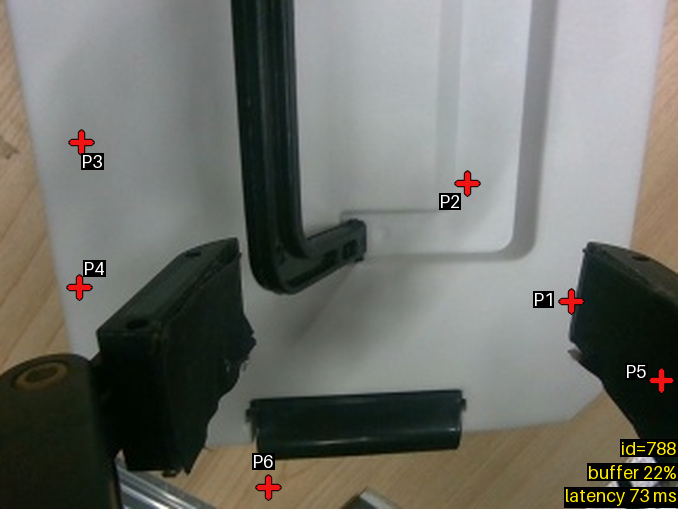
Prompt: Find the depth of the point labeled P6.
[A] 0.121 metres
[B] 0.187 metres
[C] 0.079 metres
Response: B

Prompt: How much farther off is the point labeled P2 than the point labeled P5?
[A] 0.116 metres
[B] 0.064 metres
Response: B

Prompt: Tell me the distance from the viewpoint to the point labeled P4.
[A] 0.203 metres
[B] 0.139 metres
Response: B

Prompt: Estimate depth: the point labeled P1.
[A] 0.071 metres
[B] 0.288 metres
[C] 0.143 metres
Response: C

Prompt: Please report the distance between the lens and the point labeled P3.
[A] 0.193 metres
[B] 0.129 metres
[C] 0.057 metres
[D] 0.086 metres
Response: B

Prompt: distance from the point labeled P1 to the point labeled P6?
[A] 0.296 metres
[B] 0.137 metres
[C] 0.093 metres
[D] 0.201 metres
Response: B

